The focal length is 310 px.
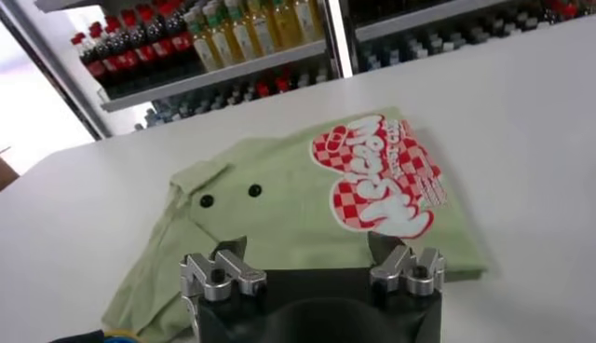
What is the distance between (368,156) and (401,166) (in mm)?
33

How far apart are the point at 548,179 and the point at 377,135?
5.84 inches

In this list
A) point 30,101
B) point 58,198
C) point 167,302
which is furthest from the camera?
point 30,101

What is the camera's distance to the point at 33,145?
2.200 metres

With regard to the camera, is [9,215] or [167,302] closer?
[167,302]

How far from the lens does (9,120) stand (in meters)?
2.081

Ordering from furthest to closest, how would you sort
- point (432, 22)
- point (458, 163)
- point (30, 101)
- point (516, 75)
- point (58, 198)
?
point (30, 101) > point (432, 22) > point (58, 198) > point (516, 75) > point (458, 163)

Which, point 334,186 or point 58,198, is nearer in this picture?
point 334,186

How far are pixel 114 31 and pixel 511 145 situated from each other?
1230 mm

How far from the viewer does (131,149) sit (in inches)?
21.70

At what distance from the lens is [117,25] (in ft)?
3.478

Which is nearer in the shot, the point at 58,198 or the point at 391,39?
the point at 58,198

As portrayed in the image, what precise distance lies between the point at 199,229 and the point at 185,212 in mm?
34

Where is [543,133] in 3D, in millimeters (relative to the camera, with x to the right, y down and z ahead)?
(236, -38, 294)

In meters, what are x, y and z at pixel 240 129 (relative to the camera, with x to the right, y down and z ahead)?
(-0.097, -0.071, 0.491)

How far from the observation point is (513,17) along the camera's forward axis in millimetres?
1049

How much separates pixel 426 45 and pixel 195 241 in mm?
1088

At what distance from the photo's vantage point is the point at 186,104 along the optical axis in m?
1.323

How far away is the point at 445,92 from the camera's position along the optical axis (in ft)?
1.312

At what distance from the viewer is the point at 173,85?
109.2cm

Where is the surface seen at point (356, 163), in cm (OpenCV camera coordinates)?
(5.2, -0.9, 28.9)

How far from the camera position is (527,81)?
369 millimetres

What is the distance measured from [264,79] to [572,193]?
3.611ft
